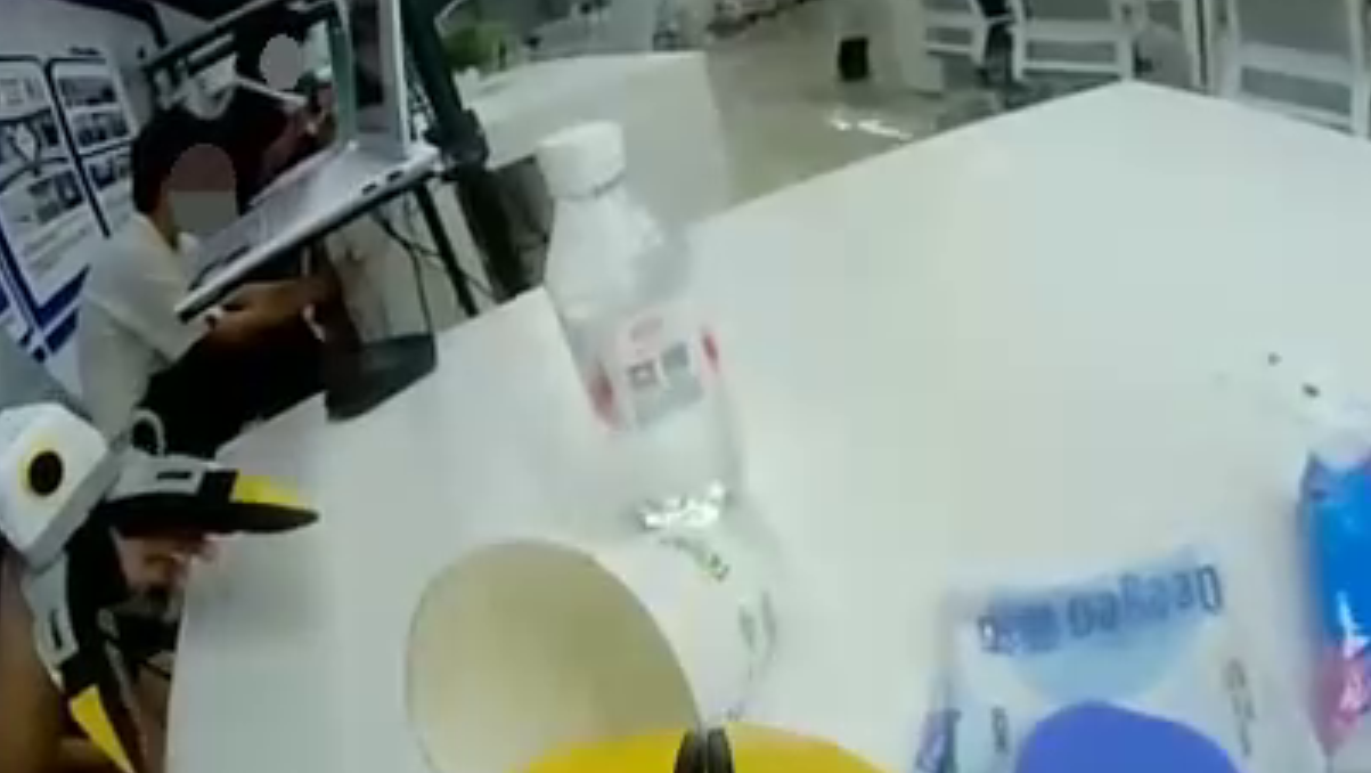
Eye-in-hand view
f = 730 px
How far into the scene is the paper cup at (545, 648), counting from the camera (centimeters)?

roughly 13.6 cm

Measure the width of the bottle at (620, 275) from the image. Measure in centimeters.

roughly 4.9 cm

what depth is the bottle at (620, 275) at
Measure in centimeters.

roughly 25.8 cm

